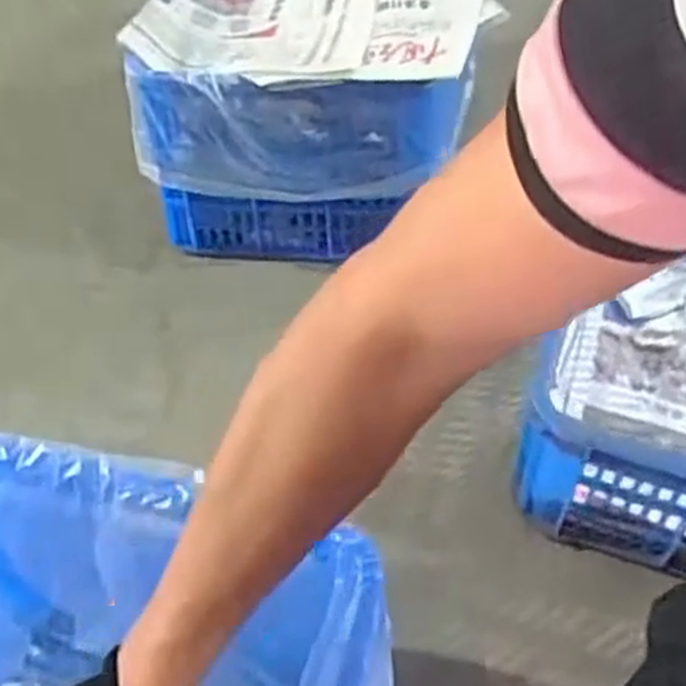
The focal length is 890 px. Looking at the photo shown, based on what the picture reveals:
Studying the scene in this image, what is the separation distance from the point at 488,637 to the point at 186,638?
1.345ft

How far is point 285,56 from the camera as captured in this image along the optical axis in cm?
98.9

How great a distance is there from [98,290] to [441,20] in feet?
1.654

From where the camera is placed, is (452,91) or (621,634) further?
(452,91)

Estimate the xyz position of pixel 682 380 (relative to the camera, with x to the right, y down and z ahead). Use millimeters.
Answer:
(363, 40, 949)

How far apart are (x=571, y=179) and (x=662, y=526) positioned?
0.575 metres

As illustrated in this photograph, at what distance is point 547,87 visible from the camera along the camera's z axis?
289 mm

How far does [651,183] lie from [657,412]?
70.0cm

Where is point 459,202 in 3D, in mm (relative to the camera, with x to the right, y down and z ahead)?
(45, -54, 340)

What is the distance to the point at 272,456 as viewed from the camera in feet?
1.407

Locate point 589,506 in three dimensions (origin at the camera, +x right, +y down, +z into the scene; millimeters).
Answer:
(222, 147, 805)

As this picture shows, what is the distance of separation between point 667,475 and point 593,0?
530mm

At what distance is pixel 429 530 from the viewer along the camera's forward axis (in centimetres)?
87.4

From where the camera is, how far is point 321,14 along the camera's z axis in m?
0.995

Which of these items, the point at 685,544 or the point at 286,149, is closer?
the point at 685,544

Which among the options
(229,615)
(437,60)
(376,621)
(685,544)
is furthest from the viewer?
(437,60)

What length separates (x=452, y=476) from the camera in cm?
87.6

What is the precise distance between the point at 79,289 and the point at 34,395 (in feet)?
0.521

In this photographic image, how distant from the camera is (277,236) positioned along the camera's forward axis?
1.088 metres

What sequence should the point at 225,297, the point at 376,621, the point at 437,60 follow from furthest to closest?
the point at 225,297 > the point at 437,60 > the point at 376,621

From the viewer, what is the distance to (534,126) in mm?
295

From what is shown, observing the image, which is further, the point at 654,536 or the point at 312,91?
the point at 312,91

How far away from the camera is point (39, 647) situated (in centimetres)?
77.5
